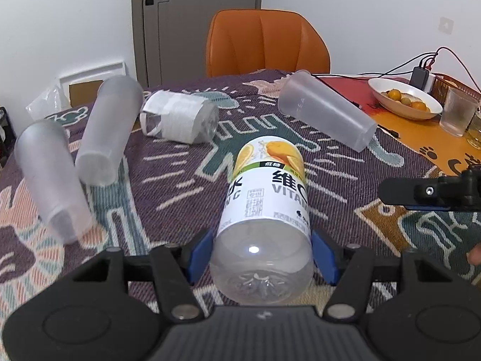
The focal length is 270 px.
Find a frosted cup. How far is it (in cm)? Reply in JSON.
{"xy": [325, 110], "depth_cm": 39.3}
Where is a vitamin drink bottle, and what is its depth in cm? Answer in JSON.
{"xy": [264, 204], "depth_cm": 14.6}
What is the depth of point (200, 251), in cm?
11.5
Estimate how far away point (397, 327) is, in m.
0.049
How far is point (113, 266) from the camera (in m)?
0.078
